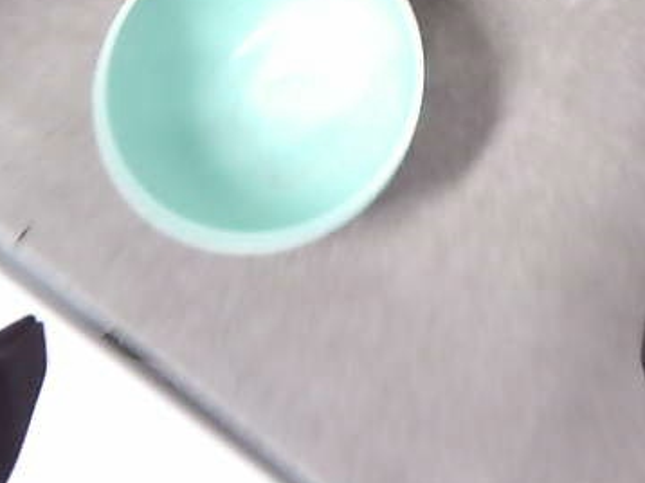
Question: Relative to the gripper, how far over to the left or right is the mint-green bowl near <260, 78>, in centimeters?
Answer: 3.5 centimeters left, more or less.

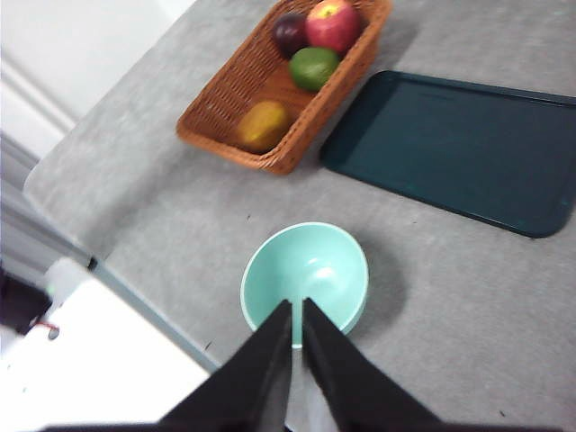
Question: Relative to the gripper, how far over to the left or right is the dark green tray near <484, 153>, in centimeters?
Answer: 19.4 centimeters right, more or less.

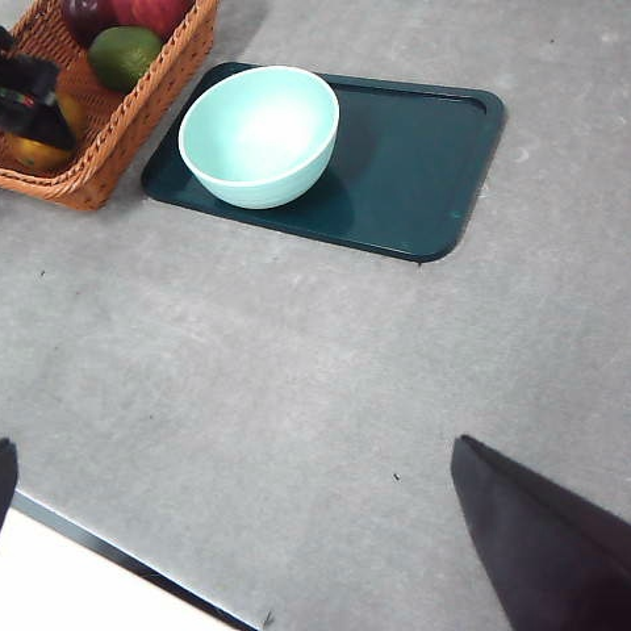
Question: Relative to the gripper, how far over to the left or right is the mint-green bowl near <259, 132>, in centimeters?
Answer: 2.1 centimeters right, more or less.

